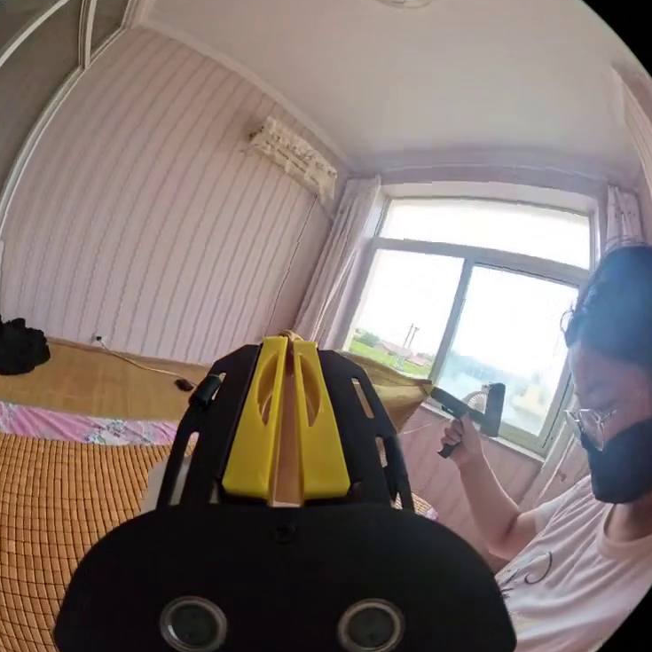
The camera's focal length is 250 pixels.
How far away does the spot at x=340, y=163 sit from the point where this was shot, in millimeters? 2393
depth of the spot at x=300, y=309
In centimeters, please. 257.8
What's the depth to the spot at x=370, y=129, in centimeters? 193.5
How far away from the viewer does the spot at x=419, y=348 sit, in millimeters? 2308
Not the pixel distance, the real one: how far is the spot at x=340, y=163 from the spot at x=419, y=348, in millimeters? 2071
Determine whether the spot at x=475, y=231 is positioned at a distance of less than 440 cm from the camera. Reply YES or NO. YES.
